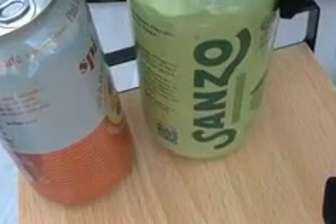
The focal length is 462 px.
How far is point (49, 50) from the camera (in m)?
0.18
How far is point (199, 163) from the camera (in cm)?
25.8
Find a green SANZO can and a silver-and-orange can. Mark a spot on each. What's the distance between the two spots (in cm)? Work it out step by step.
Green SANZO can: pixel (201, 25), depth ≈ 18.0 cm
Silver-and-orange can: pixel (39, 83), depth ≈ 18.2 cm
Difference in the image plane ≈ 6.8 cm
Depth difference = 18.2 - 18.0 = 0.2 cm
Total distance = √(difference in the image plane² + depth difference²) = √(6.8² + 0.2²) = 6.8 cm
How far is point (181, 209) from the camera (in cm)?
24.3
